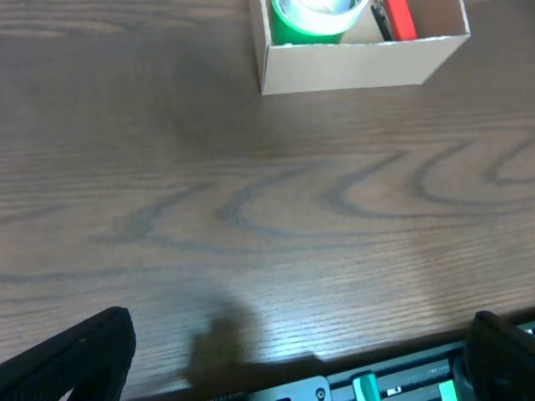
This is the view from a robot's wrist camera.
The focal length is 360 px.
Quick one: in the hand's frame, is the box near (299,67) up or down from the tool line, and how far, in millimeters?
Move the gripper 35 millimeters up.
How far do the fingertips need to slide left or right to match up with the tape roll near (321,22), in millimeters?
20 millimeters right.
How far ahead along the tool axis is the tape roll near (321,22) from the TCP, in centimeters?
27.4 centimeters.
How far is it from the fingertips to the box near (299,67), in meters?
I'd put it at 0.294 meters.
